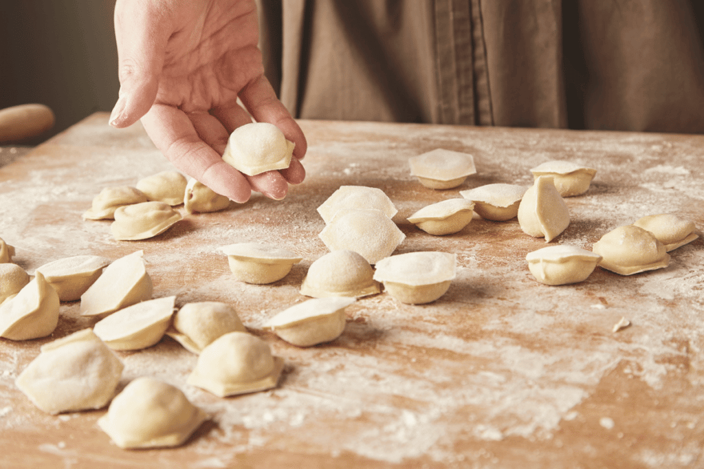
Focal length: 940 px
Measure the flat dough dumpling at 71,374 for me, longest side. Use cm. Roughly is fine.
Answer:
4
depth from camera for the flat dough dumpling at 71,374
Use cm. Roughly is fine.
Answer:
36
